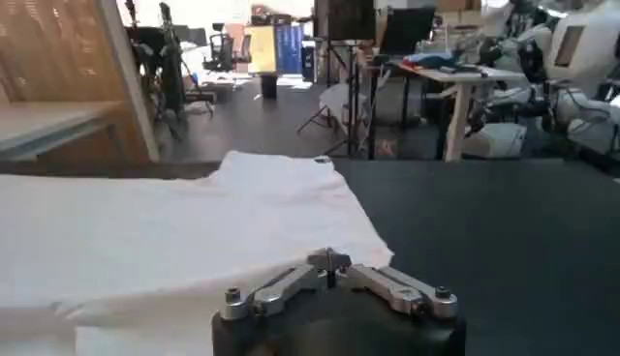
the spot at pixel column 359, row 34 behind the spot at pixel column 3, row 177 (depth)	1.5 m
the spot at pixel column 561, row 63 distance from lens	1.4 m
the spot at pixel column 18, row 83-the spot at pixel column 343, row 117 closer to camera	the spot at pixel column 18, row 83
